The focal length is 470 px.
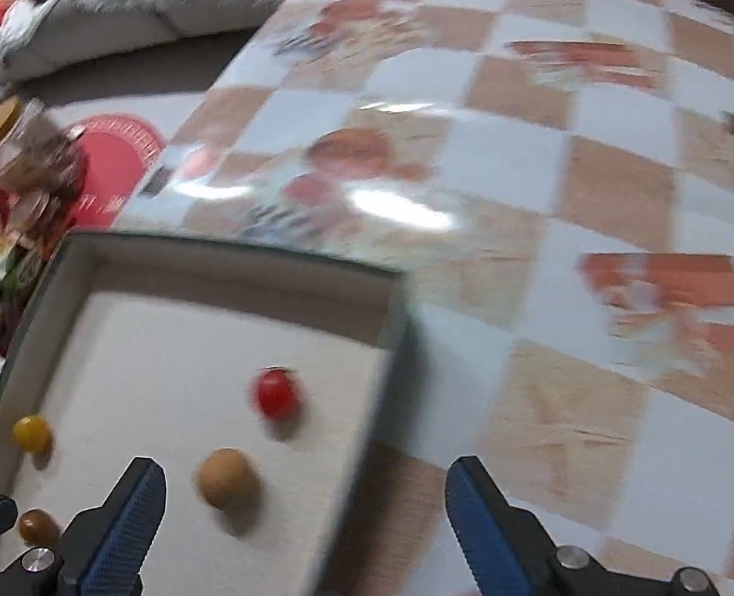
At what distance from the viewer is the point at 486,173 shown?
0.234 m

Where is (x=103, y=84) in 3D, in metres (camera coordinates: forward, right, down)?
(1.498, -1.007, -0.890)

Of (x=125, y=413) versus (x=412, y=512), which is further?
(x=125, y=413)

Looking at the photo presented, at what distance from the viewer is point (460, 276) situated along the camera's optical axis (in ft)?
0.693

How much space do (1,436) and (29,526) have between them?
2.61 inches

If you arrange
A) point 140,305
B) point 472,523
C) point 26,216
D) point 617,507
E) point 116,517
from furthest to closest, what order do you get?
point 26,216
point 140,305
point 617,507
point 472,523
point 116,517

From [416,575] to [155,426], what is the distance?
0.464 ft

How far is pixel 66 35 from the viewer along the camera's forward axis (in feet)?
4.091

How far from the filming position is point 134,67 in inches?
58.16

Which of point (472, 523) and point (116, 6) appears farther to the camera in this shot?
point (116, 6)

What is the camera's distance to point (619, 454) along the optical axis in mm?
162

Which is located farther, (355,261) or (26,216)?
(26,216)

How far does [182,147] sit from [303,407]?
0.701 ft

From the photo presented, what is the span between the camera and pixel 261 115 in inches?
11.62

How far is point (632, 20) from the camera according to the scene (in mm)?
271

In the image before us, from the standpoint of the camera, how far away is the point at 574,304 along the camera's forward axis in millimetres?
193

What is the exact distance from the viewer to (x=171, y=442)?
0.652 ft

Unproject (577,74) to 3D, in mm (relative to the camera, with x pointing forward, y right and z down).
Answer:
(256, 140, -147)

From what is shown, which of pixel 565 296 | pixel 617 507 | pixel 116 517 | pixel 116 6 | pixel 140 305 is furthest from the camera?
pixel 116 6

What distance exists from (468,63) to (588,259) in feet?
0.526

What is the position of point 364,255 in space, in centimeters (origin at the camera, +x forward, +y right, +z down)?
(22.6, -0.1, -2.1)

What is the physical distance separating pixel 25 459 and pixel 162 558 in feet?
0.396

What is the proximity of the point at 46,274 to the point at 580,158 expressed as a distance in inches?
12.24
